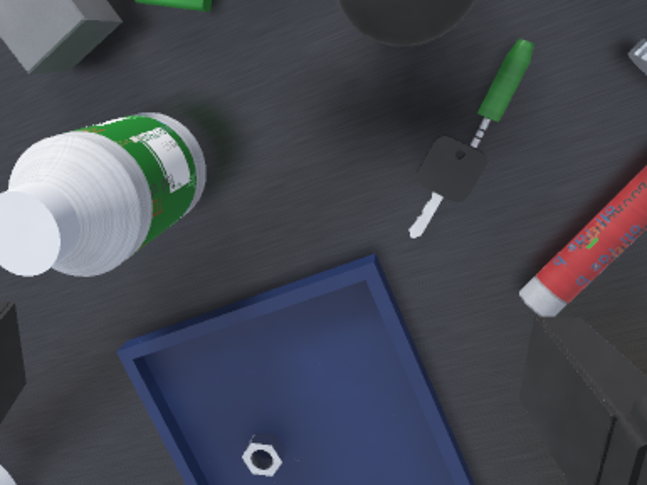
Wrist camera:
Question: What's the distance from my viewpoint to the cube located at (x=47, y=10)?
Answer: 10.1 in

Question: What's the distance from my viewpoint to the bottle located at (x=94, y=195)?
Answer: 8.6 in

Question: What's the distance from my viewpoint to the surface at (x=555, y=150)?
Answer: 11.2 in

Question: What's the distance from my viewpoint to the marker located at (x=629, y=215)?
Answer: 10.7 in

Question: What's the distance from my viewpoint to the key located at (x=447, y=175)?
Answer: 11.5 in

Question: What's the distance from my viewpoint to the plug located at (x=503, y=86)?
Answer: 10.7 in

